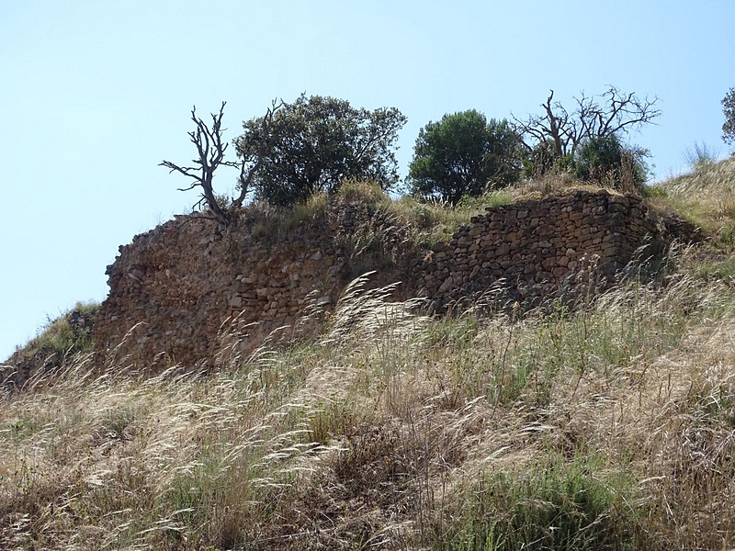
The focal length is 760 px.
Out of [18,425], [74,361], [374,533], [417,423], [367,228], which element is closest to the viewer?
[374,533]

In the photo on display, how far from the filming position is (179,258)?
14953mm

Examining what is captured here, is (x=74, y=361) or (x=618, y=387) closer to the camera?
(x=618, y=387)

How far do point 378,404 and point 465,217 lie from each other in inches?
313

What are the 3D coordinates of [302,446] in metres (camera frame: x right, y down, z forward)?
(-0.40, 1.05, 4.66)

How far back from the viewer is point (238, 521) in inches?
157

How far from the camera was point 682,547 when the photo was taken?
131 inches

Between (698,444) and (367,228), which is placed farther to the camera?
(367,228)

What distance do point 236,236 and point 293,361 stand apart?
23.6 ft

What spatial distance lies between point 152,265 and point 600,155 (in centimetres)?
909

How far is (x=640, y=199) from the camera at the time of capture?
11.5 meters

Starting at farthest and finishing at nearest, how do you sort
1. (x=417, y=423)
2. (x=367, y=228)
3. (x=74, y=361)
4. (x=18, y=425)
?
(x=367, y=228), (x=74, y=361), (x=18, y=425), (x=417, y=423)

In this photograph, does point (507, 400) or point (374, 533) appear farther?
point (507, 400)

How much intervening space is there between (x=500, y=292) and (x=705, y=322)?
4361 millimetres

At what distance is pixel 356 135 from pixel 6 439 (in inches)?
451

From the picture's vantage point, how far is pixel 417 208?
43.4 ft

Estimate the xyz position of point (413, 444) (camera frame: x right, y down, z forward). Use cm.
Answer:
(26, 95, 431)

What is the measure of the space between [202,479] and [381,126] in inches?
563

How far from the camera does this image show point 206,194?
14.3m

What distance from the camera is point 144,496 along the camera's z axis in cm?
437

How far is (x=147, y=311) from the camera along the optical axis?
14953 mm

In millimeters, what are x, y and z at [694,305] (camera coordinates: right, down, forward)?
(3032, 277, 7066)

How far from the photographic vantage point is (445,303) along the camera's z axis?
11.0 m
